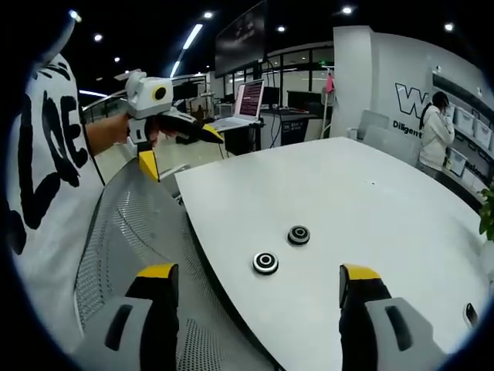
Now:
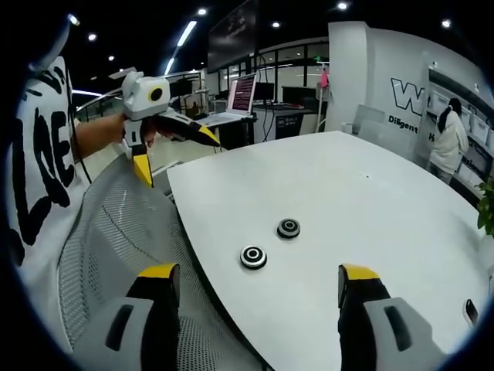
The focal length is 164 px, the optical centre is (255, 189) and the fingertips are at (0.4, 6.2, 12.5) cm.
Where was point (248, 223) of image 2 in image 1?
[259, 230]
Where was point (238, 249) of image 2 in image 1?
[250, 255]
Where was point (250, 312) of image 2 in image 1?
[262, 316]
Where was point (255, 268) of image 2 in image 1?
[267, 273]
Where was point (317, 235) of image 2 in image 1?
[325, 241]
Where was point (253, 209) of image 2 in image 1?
[263, 216]
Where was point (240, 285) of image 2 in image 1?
[252, 290]
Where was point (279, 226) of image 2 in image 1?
[289, 233]
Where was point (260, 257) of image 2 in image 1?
[272, 263]
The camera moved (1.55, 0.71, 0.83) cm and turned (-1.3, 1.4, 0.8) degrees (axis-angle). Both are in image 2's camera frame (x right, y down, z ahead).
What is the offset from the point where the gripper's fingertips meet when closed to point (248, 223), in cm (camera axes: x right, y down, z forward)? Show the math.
In image 1: (259, 230)
Lens distortion: small
Corrected for the turn = (259, 230) rotated by (1.3, -1.4, -0.8) degrees = (256, 226)
Parallax in x = 256 - 248 = 8 px, too small to triangulate
Depth by eye ~ 33.5 cm
Right of the camera = (x - centre x) * depth / focal length = (248 - 255) * 33.5 / 164 = -1.4 cm
Down from the camera = (y - centre y) * depth / focal length = (223 - 189) * 33.5 / 164 = 6.9 cm
Offset = (right, down, depth) - fingertips = (-1.4, 6.9, 33.5) - (0.4, 6.2, 12.5) = (-1.8, 0.7, 21.0) cm
If I closed now, would that point be between the fingertips? no
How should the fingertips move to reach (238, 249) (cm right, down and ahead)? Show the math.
In image 1: (250, 255)
Lens distortion: small
Corrected for the turn = (250, 255) rotated by (1.3, -1.4, -0.8) degrees = (247, 251)
Parallax in x = 247 - 238 = 9 px, too small to triangulate
Depth by eye ~ 28.1 cm
Right of the camera ~ -3.1 cm
Down from the camera ~ 10.7 cm
Offset = (right, down, depth) - fingertips = (-3.1, 10.7, 28.1) - (0.4, 6.2, 12.5) = (-3.5, 4.5, 15.6) cm
If I closed now, would that point be between the fingertips? no
